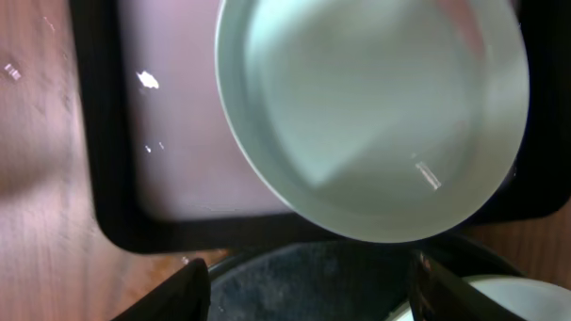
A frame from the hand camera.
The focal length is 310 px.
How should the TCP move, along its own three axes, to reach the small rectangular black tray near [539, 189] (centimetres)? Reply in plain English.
The TCP reaches the small rectangular black tray near [539, 189] after a tool-frame translation of 15.5 centimetres to the right, 2.3 centimetres down and 10.2 centimetres forward.

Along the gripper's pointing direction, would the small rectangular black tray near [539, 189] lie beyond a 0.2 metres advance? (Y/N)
N

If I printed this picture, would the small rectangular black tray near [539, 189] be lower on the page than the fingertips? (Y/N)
N.

